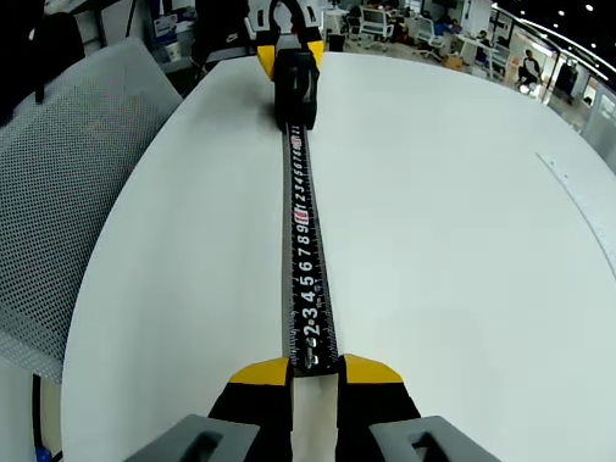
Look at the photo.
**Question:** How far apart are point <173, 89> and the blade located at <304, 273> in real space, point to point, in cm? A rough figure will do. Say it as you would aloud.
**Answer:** forty-one centimetres

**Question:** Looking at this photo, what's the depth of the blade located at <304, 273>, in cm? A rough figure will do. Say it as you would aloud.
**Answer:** fifteen centimetres

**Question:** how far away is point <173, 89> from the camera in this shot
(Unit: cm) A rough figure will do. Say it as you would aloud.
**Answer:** thirty-five centimetres

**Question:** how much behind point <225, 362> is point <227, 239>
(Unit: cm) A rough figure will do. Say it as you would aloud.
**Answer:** five centimetres

